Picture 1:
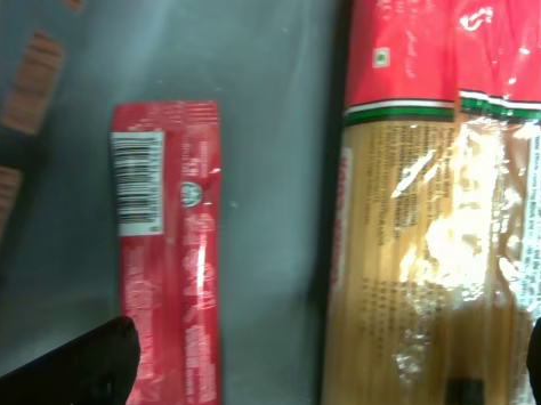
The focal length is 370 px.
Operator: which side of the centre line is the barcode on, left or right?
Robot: left
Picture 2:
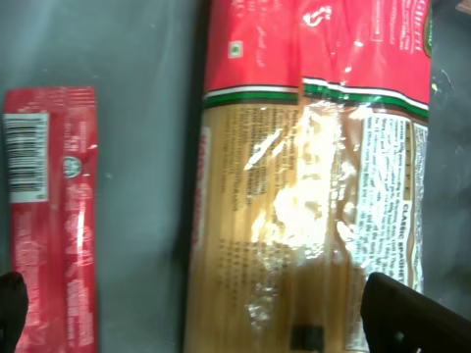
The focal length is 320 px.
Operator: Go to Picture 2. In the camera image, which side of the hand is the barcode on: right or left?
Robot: left
